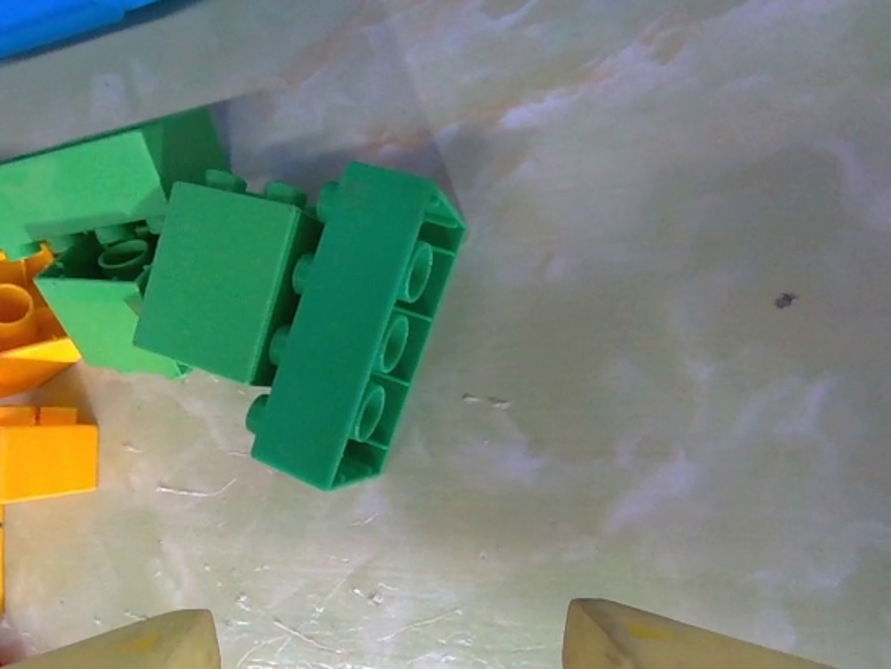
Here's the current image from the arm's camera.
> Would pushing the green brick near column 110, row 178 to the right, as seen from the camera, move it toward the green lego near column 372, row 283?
yes
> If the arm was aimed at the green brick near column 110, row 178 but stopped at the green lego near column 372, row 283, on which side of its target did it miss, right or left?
right
